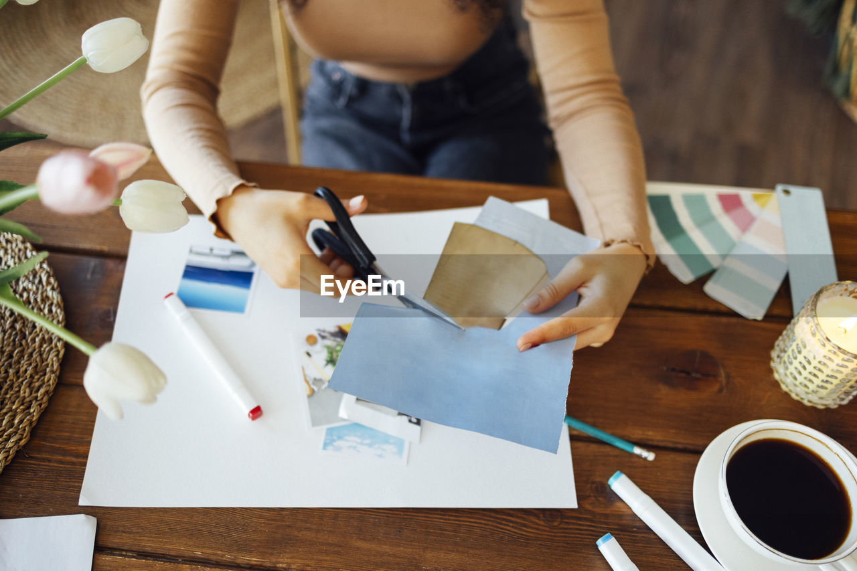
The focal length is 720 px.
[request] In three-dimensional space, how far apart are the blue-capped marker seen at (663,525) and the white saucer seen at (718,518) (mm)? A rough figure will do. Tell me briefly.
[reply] approx 44 mm
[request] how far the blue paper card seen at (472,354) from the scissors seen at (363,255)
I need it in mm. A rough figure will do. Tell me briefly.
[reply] Around 135 mm, point to point.
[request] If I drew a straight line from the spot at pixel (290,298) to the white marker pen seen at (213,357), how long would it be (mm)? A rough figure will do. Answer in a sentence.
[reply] The distance is about 91 mm.
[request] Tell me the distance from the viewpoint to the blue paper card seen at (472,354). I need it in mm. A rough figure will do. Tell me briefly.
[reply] Approximately 617 mm.
